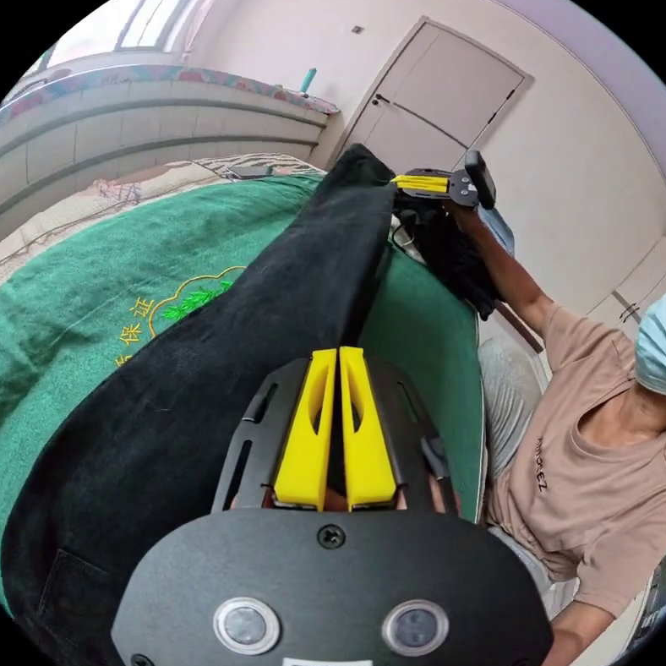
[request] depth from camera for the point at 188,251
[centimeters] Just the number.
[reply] 32
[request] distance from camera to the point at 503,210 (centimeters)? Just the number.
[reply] 173
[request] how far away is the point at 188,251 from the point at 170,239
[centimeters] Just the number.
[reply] 4
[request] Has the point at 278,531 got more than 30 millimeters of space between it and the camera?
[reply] yes
